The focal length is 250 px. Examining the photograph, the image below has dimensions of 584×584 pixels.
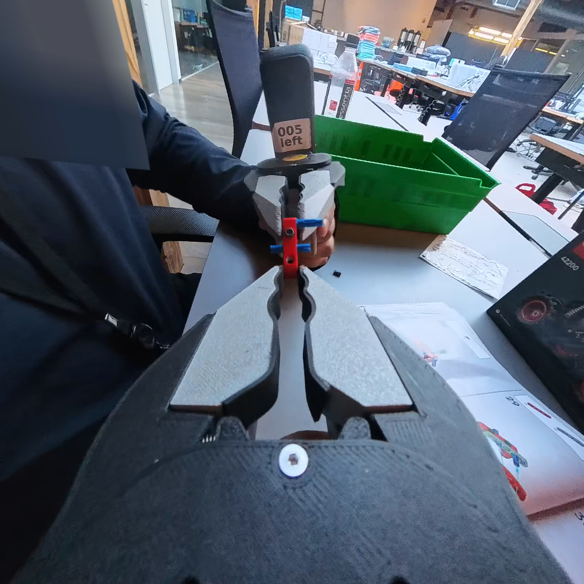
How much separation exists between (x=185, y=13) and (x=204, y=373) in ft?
21.487

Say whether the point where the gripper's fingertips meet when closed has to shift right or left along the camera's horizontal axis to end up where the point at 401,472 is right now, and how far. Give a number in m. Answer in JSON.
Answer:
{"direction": "right", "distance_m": 0.022}

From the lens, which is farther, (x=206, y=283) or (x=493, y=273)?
(x=493, y=273)

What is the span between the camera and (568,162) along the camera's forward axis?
1.571 m

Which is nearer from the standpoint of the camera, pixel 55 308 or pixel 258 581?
pixel 258 581

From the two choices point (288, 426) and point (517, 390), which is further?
point (517, 390)

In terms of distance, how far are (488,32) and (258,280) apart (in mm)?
8134

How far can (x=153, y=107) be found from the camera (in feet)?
1.073

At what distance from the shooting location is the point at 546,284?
0.837 ft

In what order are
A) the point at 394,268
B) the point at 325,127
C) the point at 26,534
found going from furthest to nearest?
the point at 325,127 > the point at 394,268 > the point at 26,534

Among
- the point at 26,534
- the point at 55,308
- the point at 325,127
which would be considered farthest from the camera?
the point at 325,127

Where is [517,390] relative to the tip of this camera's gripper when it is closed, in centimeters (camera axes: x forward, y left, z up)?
(7.7, -21.2, -10.6)

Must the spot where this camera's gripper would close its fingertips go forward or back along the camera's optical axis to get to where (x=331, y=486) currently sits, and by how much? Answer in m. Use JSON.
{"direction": "back", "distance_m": 0.107}

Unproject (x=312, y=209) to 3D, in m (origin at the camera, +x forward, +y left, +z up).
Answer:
(0.165, -0.014, 0.056)

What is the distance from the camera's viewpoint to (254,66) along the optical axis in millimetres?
1173

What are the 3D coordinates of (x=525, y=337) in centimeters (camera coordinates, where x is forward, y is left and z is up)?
(27.3, -26.0, -5.1)

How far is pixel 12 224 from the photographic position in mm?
163

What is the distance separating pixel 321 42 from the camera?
9.741 ft

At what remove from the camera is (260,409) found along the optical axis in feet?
0.238

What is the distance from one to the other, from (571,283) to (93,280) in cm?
45.2

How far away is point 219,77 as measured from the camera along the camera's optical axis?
4926 mm

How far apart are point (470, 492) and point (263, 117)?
0.875 meters

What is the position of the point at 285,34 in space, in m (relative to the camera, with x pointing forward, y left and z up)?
(4.138, 0.105, 4.344)

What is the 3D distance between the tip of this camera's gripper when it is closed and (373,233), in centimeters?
30.2

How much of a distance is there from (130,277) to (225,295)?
10.0 cm

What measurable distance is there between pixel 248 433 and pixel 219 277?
0.552 feet

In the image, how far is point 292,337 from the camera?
0.246 m
